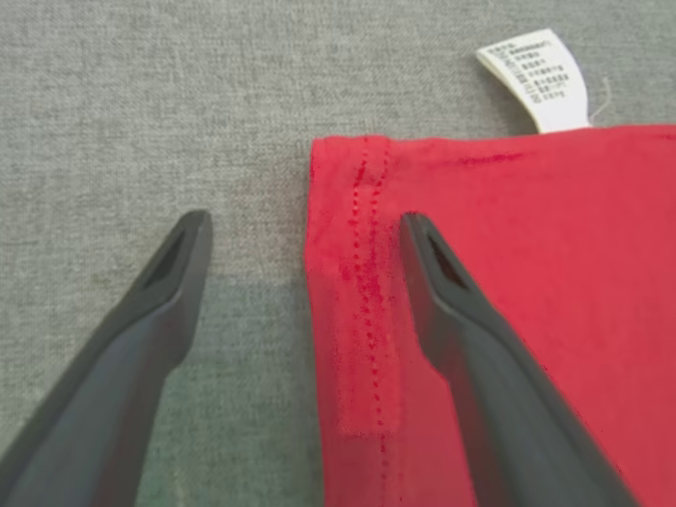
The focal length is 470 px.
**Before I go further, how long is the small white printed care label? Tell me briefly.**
Around 3.2 cm, longest side.

